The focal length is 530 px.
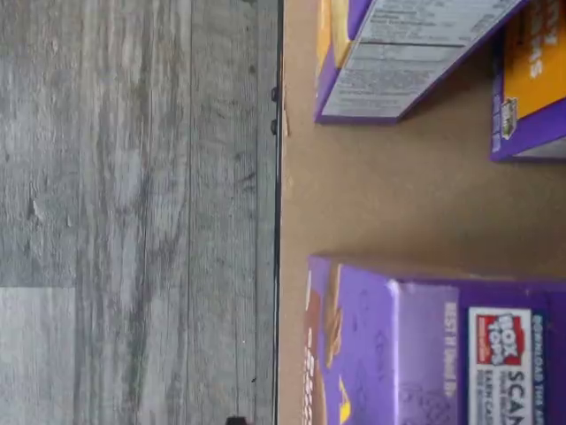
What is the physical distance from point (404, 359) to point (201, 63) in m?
0.32

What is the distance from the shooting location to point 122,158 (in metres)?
0.37

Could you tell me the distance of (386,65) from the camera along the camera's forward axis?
0.682 ft

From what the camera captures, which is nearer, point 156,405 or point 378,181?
point 378,181

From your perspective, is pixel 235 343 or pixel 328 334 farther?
pixel 235 343

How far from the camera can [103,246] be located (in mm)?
370

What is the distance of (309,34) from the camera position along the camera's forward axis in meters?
0.31

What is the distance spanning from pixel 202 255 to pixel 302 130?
120mm

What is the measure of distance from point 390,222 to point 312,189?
49 mm

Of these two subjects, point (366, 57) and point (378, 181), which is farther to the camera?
point (378, 181)

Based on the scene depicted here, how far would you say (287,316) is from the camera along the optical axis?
307mm

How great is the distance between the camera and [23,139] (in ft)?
1.21

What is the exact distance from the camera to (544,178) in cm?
31.4

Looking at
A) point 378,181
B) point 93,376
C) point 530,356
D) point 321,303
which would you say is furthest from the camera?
point 93,376

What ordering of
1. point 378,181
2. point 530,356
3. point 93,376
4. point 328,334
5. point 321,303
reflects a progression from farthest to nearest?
point 93,376 → point 378,181 → point 321,303 → point 328,334 → point 530,356

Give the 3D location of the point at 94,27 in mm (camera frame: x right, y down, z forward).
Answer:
(-137, -135, 375)

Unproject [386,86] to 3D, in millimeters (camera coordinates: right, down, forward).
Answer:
(42, -60, 235)

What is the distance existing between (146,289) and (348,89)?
210mm

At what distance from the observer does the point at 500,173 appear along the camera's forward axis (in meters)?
0.31

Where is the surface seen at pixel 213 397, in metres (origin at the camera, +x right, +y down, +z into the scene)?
(-0.053, 0.121, 0.370)

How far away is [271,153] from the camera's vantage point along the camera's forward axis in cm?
37.9

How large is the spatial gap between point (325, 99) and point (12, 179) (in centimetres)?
23.7

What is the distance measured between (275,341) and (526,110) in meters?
0.18
